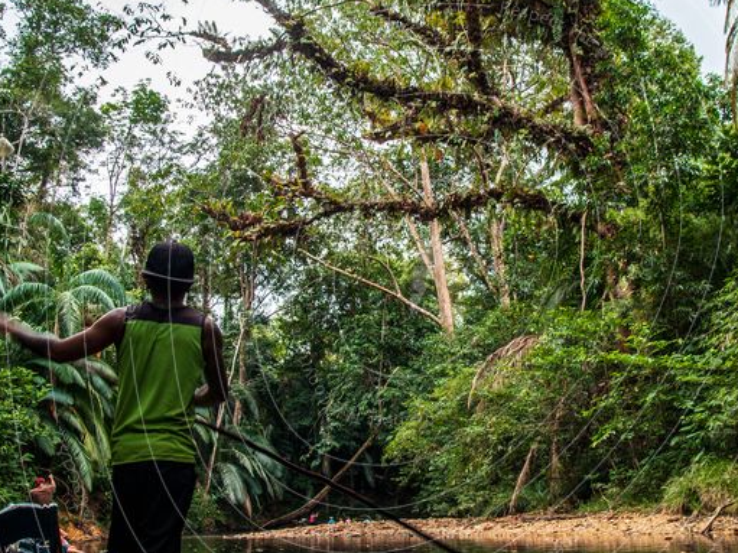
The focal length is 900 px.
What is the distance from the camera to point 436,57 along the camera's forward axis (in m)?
11.7

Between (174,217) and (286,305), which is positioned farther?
(286,305)

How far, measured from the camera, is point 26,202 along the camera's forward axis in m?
7.11

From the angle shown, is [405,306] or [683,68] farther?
[405,306]

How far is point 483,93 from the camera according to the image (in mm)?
10542

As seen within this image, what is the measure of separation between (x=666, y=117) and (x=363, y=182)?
5.99 meters

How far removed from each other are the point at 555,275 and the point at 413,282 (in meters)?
6.12

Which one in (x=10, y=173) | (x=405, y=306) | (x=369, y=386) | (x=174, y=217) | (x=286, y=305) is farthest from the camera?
(x=405, y=306)

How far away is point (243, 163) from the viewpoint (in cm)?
777

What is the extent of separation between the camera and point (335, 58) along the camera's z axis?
1032 centimetres

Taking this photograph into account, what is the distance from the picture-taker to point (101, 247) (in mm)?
6921

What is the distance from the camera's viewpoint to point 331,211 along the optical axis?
36.1 ft

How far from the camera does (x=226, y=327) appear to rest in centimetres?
795

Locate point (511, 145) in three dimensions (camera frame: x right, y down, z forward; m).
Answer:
(1.95, -1.78, 12.27)

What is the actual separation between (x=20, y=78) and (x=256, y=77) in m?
3.07

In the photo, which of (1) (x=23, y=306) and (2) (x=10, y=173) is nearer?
(2) (x=10, y=173)

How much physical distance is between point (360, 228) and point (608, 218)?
14.5 feet

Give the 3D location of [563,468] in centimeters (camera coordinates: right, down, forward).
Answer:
(268, 264, 1221)

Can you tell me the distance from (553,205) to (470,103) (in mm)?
1939

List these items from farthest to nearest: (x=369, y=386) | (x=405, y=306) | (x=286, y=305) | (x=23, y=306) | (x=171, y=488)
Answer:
(x=405, y=306) > (x=369, y=386) > (x=23, y=306) > (x=286, y=305) > (x=171, y=488)

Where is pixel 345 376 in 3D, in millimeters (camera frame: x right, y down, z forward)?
(-284, 1247, 11287)

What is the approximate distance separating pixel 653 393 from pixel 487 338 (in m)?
5.55

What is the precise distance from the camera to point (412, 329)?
16.1m
